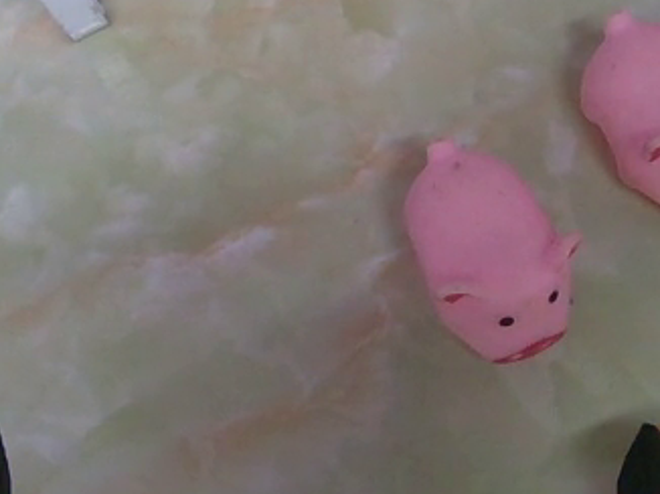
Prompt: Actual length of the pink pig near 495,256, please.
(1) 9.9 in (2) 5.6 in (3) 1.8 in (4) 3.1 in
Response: 3

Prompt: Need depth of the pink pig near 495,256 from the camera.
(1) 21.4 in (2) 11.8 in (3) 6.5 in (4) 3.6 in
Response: 3

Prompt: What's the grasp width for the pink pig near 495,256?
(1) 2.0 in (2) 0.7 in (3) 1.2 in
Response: 3

